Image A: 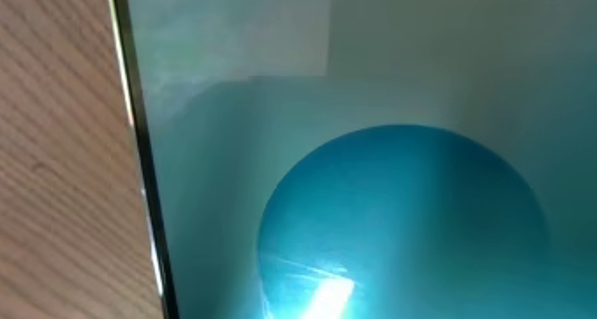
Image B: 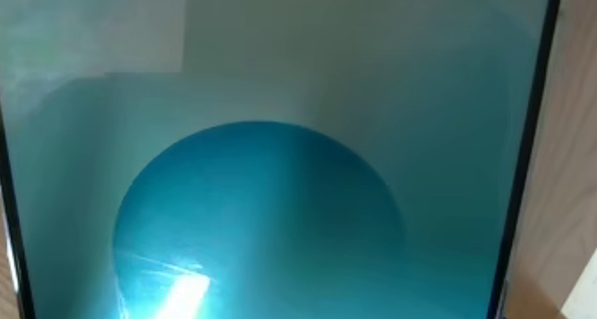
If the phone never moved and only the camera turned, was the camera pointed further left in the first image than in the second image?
yes
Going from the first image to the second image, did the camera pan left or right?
right
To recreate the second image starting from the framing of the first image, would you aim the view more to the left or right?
right
